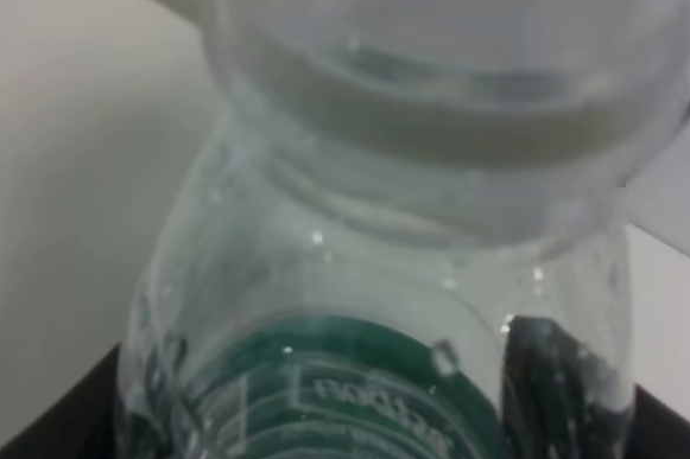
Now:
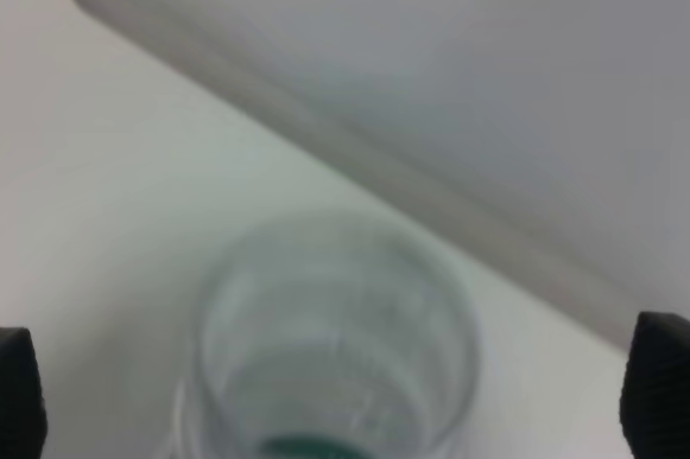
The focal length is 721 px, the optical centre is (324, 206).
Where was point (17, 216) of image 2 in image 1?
out of view
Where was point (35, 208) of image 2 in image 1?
out of view
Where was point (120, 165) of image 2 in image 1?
out of view
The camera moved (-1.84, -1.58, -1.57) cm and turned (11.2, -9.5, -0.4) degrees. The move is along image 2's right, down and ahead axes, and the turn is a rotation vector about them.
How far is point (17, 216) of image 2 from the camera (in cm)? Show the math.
In image 1: out of view, so can't triangulate
Depth ~ 27.1 cm
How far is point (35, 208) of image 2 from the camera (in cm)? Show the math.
In image 1: out of view, so can't triangulate
Depth ~ 27.5 cm
